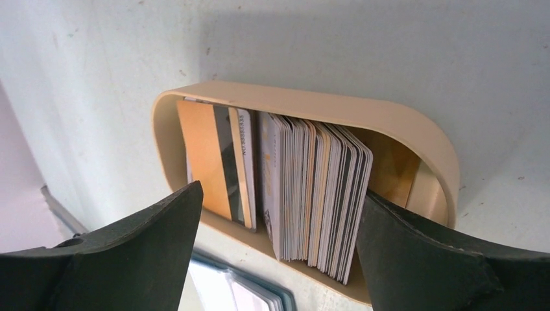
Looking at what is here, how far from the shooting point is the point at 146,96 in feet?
0.869

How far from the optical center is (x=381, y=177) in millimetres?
150

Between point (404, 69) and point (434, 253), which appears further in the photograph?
point (404, 69)

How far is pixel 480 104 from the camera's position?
0.118 m

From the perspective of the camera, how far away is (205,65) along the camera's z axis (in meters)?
0.203

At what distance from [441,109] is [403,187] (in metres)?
0.043

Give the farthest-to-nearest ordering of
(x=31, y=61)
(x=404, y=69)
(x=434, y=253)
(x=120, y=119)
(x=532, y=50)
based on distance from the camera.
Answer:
(x=31, y=61)
(x=120, y=119)
(x=404, y=69)
(x=532, y=50)
(x=434, y=253)

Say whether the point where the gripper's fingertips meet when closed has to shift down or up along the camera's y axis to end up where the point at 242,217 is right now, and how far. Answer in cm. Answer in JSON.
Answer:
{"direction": "down", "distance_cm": 2.5}

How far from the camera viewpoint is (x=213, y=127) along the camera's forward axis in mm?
170

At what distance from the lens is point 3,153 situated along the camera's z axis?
2.107ft

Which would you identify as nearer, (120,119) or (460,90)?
(460,90)

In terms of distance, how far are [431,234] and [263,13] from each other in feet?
0.466

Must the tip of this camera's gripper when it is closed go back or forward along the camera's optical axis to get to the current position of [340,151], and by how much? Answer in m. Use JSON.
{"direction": "back", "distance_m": 0.026}

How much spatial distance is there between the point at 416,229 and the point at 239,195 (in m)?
0.118

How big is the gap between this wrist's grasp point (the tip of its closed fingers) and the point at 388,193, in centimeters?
6.2

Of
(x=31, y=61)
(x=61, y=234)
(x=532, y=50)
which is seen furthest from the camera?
(x=61, y=234)

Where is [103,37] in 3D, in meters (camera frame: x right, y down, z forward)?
(-0.168, -0.114, 0.267)

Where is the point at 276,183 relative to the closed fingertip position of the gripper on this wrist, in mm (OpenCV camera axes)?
(1, -2, 1)

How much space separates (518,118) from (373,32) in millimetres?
71

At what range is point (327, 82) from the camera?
6.09 inches

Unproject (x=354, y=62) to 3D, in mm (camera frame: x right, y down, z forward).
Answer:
(39, -47, 142)

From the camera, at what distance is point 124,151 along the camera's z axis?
13.49 inches

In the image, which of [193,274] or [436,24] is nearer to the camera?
[436,24]

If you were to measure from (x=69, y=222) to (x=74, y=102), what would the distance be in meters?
0.453

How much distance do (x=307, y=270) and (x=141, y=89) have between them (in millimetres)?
220

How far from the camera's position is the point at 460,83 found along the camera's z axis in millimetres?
120

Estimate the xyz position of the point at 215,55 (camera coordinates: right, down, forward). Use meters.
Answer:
(-0.043, -0.070, 0.194)
